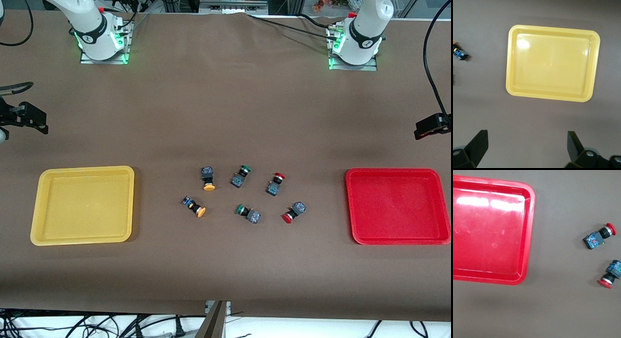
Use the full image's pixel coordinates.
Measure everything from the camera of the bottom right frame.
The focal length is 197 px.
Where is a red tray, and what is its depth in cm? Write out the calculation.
Location: (467, 227)
Endpoints: (459, 279), (470, 177)
Span in pixels = sqrt((470 - 459)^2 + (279 - 177)^2) = 103 px
Real span ≈ 26.1 cm
Depth = focal length * real span / span in pixels = 197 * 26.1 / 103 = 49.9 cm
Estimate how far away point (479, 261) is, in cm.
55.2
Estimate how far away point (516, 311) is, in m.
0.588
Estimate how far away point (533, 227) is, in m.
0.533
